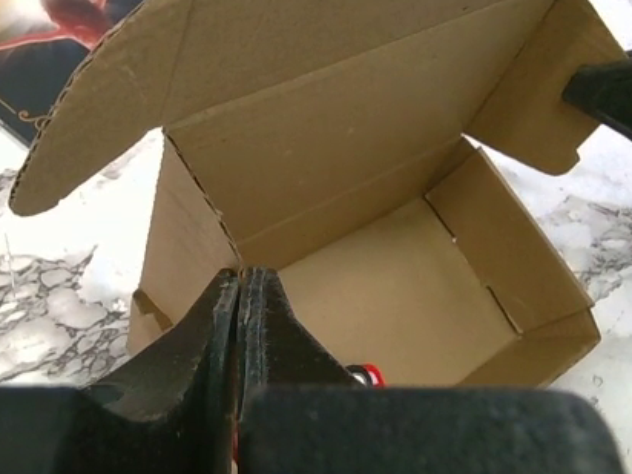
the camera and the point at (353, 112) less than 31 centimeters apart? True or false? true
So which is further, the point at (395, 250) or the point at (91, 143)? the point at (395, 250)
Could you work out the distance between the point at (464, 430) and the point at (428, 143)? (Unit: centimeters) approx. 24.5 centimeters
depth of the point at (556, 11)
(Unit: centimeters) approx. 22.5 centimeters
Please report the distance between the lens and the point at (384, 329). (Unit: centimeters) approx. 29.7 centimeters
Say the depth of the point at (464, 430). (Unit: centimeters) approx. 3.3 centimeters
